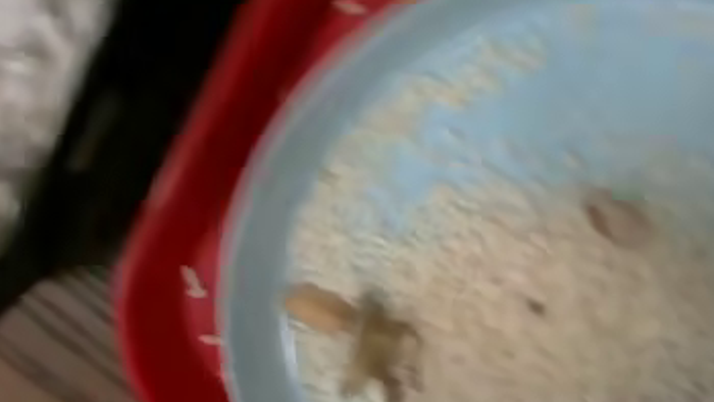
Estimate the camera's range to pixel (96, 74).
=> 14.7 centimetres
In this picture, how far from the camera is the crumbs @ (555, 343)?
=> 16.2 centimetres
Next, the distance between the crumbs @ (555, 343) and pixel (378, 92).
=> 7.5 centimetres
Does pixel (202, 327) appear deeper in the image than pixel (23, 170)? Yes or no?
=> yes
